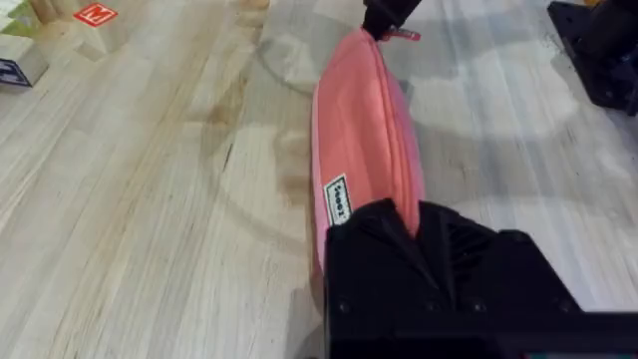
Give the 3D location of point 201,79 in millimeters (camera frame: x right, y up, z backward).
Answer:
(-112, 102, -355)

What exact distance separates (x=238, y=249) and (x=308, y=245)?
5.1 centimetres

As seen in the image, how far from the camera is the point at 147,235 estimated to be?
0.262 m

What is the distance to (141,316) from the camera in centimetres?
23.2

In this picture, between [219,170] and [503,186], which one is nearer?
[219,170]

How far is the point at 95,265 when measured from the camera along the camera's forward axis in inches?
9.70

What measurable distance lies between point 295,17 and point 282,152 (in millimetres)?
202

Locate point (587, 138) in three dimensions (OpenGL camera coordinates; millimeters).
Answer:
(283, 47, -379)

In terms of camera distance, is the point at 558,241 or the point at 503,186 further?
the point at 503,186

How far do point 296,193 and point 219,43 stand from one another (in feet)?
0.661

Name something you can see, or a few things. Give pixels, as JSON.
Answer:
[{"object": "small white label", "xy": [339, 198]}]

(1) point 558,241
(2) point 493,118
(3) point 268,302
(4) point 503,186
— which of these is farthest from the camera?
(2) point 493,118

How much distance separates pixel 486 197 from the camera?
0.319 meters

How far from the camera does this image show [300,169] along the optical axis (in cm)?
31.1

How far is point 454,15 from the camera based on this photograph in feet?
1.566

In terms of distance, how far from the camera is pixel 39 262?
24.3 centimetres

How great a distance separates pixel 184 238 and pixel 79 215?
0.079 m

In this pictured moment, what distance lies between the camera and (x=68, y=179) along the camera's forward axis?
279 millimetres
